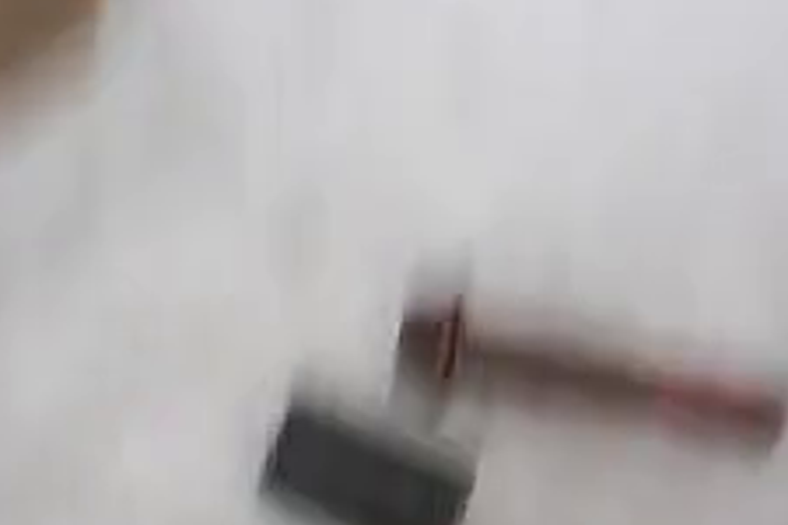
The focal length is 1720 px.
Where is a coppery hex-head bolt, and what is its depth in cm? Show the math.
Position in the image: (450, 351)
Edge pixels: (399, 330), (778, 435)
Span in the image = √((778 - 399)² + (435 - 330)²) = 393 px
Actual span ≈ 6.9 cm
Depth = focal length × actual span / span in the image = 1720 × 6.9 / 393 = 30.2 cm
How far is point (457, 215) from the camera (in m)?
0.302
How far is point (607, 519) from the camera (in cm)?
29.0
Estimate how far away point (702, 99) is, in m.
0.321
